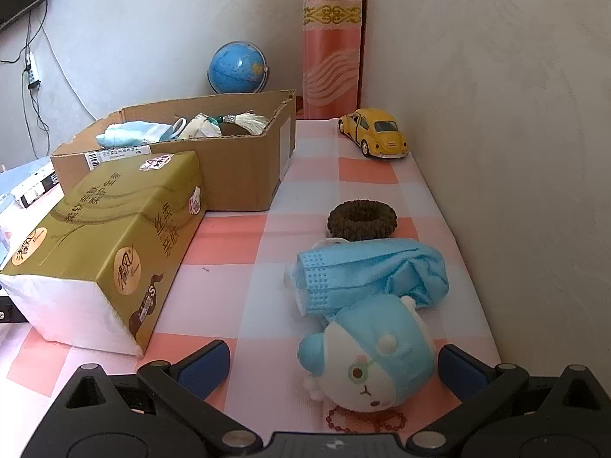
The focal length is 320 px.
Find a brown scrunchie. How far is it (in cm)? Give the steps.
Location: (362, 220)
Endpoints: (327, 223), (396, 216)
Apparent size = sqrt((396 - 327)**2 + (223 - 216)**2) = 69 px
Real size ~ 4.7 cm
Depth = focal length * real size / apparent size = 320 * 4.7 / 69 = 21.8 cm
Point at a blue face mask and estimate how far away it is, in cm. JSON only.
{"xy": [368, 273], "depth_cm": 15.4}
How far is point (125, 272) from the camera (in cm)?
13.0
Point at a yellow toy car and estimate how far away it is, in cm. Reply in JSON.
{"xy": [376, 132], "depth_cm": 31.3}
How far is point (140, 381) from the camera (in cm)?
7.6
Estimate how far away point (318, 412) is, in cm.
13.2
